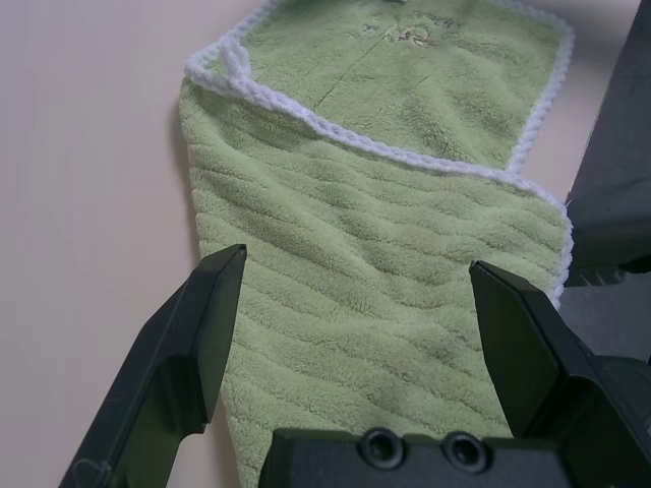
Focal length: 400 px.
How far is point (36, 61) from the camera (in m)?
0.30
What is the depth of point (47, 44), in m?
0.31
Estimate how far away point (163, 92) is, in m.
0.28
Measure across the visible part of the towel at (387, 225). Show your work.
Real size ≈ 19.4 cm
Edge pixels: (202, 253), (557, 201)
Size in the image = √((557 - 202)² + (253 - 201)²) = 359 px
